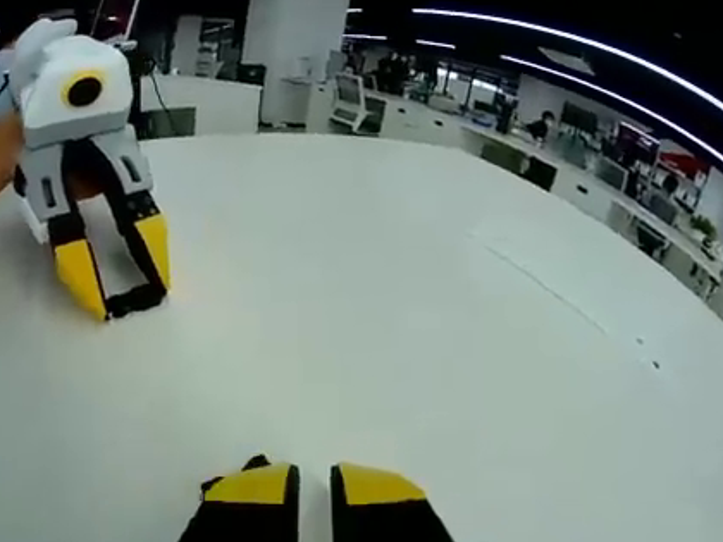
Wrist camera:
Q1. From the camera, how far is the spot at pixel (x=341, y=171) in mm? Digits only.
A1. 498

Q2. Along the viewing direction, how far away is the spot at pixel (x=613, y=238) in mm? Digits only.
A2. 647

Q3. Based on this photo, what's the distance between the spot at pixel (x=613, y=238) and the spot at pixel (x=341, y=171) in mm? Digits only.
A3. 594

